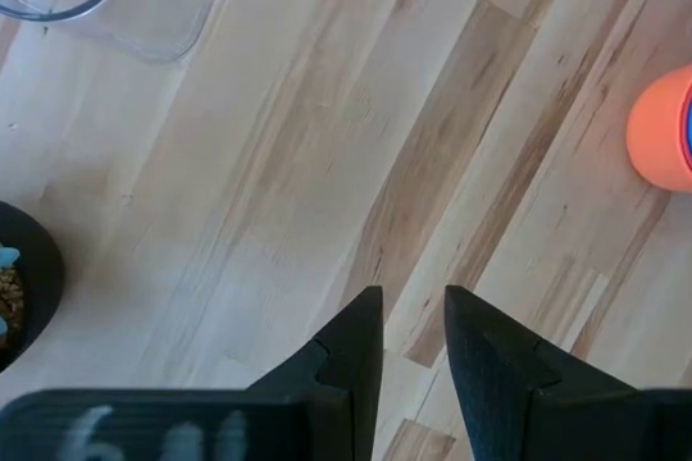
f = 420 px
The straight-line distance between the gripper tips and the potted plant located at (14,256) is 18.0 centimetres.
